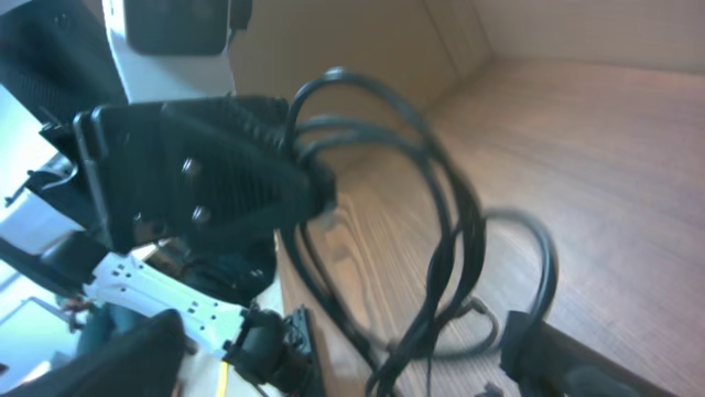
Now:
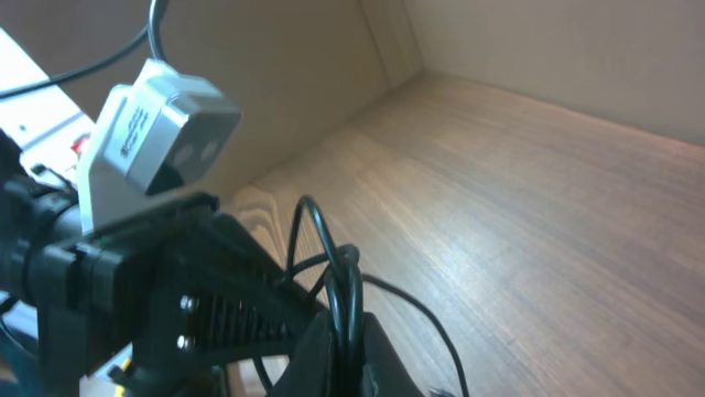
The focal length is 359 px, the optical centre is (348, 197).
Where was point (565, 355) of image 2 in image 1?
[681, 337]
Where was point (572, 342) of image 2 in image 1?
[688, 322]
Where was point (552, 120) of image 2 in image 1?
[646, 87]
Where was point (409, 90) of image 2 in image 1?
[478, 79]
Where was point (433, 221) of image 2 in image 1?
[514, 205]
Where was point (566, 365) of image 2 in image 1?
[683, 347]
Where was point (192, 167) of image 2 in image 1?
moved
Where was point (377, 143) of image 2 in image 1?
[449, 136]
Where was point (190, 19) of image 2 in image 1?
[265, 42]
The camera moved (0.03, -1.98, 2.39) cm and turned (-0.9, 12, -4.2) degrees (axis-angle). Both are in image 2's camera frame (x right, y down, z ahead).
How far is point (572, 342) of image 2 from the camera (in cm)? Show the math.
Match in image 1: (688, 322)
Lens distortion: small
With the camera's turn undone = (688, 322) rotated by (0.9, -12, 4.2) degrees = (559, 316)
Shift in y = 316 − 342 = -26 px
Pixels from centre = 316 − 197 = 119 px
Depth = (focal length × move down − pixels from centre × move ahead) / shift = (359 × (-1.98) − 119 × 2.39) / (-26) = (-710.82 − 284.41) / (-26) = -995.23 / (-26) = 38.3 cm
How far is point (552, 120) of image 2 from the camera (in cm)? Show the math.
Match in image 1: (646, 87)
Lens distortion: small
With the camera's turn undone = (646, 87) rotated by (0.9, -12, 4.2) degrees = (543, 113)
Shift in x = 543 − 552 = -9 px, too small to triangulate
Depth by eye ≈ 63.9 cm
